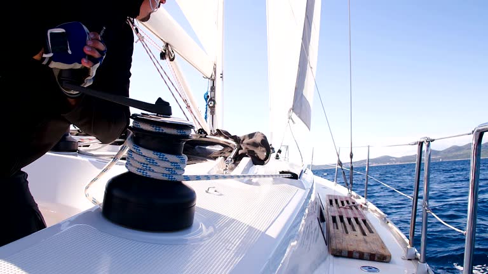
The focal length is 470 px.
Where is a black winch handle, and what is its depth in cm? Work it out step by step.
Pixel: (124, 101)
Edge pixels: (62, 85), (170, 111)
Size in pixels = √((170 - 62)² + (111 - 85)²) = 111 px
Actual size ≈ 23.1 cm
Distance = focal length · actual size / size in pixels = 470 · 23.1 / 111 = 97.8 cm
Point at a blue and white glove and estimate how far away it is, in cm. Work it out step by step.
Pixel: (70, 53)
Edge pixels: (60, 25), (79, 94)
Size in pixels = √((79 - 60)² + (94 - 25)²) = 72 px
Actual size ≈ 14.5 cm
Distance = focal length · actual size / size in pixels = 470 · 14.5 / 72 = 94.7 cm
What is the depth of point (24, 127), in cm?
115.1
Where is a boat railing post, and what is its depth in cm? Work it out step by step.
Pixel: (414, 203)
Edge pixels: (409, 259), (422, 138)
Size in pixels = √((422 - 409)² + (259 - 138)²) = 122 px
Actual size ≈ 55.5 cm
Distance = focal length · actual size / size in pixels = 470 · 55.5 / 122 = 213.8 cm
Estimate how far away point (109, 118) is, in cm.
123.1
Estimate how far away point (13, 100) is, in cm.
110.2
